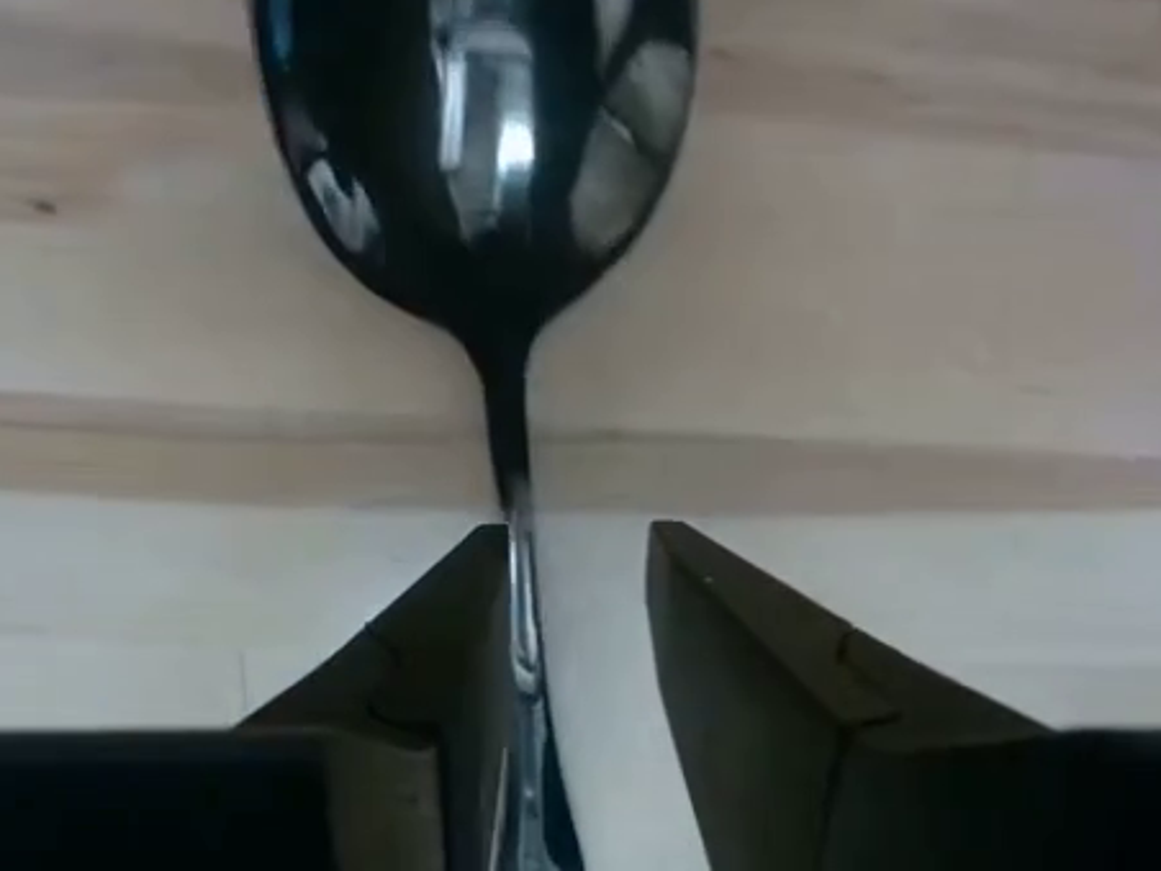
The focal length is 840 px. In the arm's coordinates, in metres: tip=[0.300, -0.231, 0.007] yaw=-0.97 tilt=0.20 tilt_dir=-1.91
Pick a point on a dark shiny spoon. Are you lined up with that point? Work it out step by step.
Dark shiny spoon: at (484, 65)
Spot straight below the gripper: (564, 478)
Error right in the picture ≈ -0.012 m
Error up in the picture ≈ 0.060 m
Picture right, in the arm's axes = (cos(yaw), sin(yaw)) = (cos(-0.97), sin(-0.97)) = (0.565, -0.825)
Picture up, in the arm's axes = (-sin(yaw), cos(yaw)) = (0.825, 0.565)
Move = error right × picture right + error up × picture up = -0.012 × (0.565, -0.825) + 0.060 × (0.825, 0.565) = (0.043, 0.044) m
Target = tip + move = (0.300, -0.231) + (0.043, 0.044) = (0.343, -0.187) m
Distance to move = √(0.043² + 0.044²) = 0.062 m
Lined up (within 0.02 m)? 0.062 ≥ 0.02, so no
